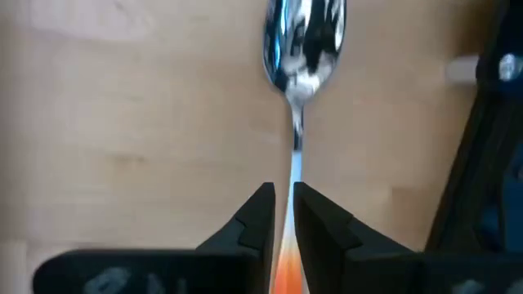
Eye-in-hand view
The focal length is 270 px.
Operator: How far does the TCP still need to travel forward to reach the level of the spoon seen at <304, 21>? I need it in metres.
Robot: Still 0.021m.
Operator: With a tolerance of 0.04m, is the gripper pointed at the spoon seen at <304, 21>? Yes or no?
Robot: No.
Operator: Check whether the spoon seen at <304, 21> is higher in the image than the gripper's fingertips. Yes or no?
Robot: Yes.
